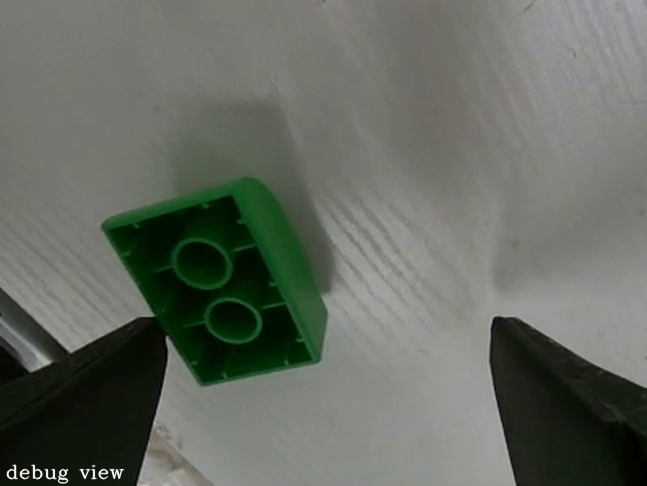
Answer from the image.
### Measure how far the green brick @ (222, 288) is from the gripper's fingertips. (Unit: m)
about 0.026 meters

